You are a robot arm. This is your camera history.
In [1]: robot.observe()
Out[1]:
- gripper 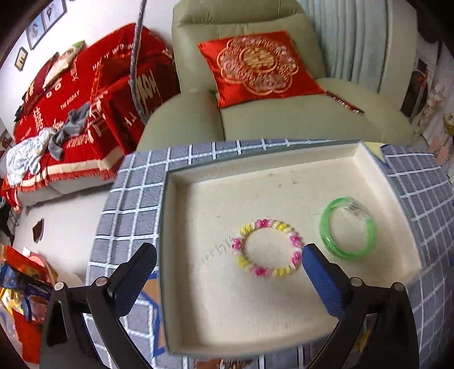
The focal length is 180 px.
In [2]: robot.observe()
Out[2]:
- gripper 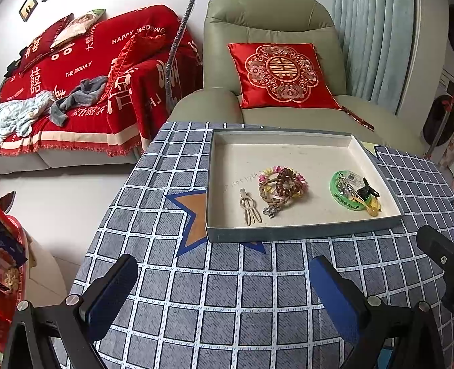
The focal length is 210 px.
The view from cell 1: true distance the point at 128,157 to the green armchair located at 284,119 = 41 centimeters.
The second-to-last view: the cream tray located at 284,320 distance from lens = 13 centimeters.
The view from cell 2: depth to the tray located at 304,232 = 23 centimeters.
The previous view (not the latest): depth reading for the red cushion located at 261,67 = 51 centimeters.
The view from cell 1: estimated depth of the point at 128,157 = 30 centimeters.
